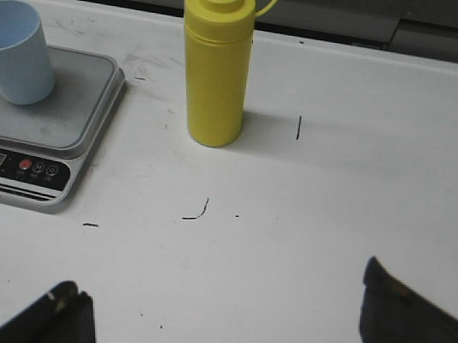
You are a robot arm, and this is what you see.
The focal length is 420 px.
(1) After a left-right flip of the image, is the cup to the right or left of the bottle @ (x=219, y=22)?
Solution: Right
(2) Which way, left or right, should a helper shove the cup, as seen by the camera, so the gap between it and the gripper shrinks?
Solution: Right
